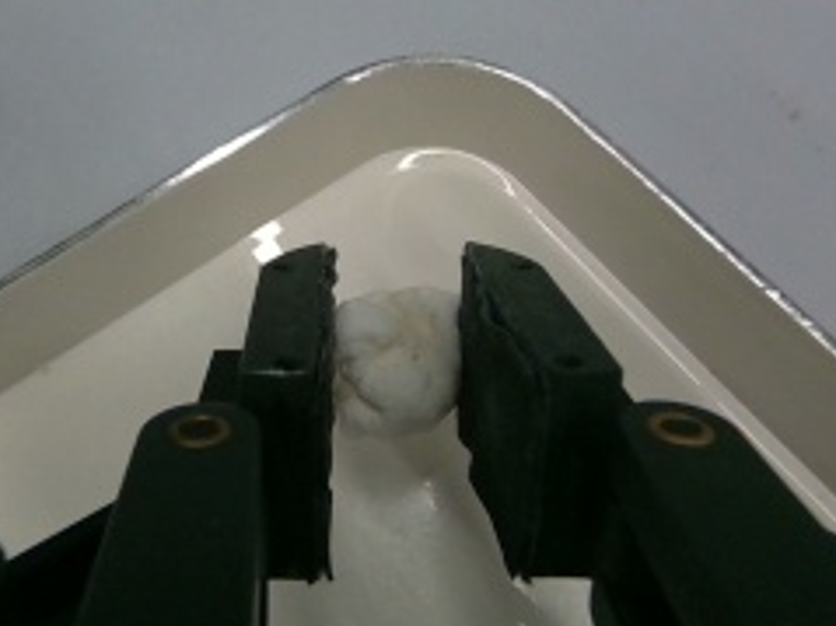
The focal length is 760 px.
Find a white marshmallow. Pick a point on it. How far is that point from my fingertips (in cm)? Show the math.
Where the fingertips would meet: pixel (390, 302), depth ≈ 11.2 cm
White marshmallow: pixel (393, 358), depth ≈ 9.2 cm
Forward = object depth − fingertip depth = 9.2 − 11.2 = -2.0 cm
Right of the fingertips ≈ -0.1 cm
Down from the fingertips ≈ 0.6 cm
Total distance = √(forward² + right² + down²) = √((-2.0)² + (-0.1)² + 0.6²) = 2.1 cm
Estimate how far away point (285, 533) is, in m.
0.07
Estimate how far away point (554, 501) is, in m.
0.07
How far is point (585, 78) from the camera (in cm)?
15.7
